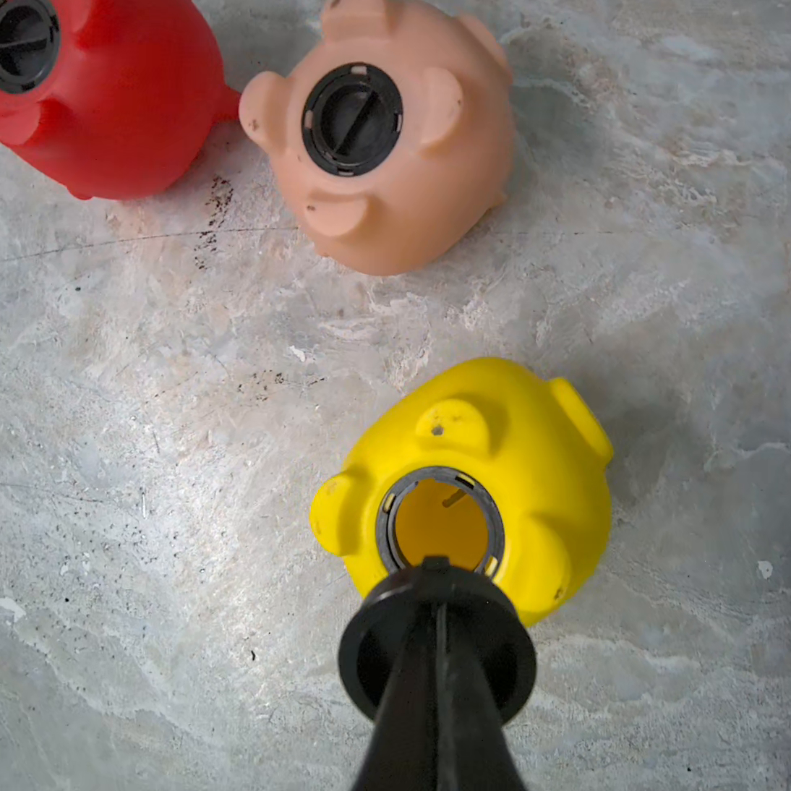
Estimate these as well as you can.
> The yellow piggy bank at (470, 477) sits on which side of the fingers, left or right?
Right.
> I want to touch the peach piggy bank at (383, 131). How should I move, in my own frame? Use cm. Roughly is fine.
Left by 2 cm, up by 8 cm, forward by 16 cm.
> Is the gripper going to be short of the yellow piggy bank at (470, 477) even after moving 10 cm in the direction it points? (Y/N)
N.
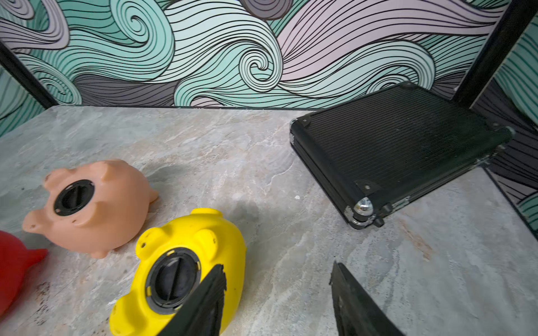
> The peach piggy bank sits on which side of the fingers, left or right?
Left.
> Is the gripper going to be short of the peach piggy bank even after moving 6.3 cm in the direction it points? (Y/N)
Y.
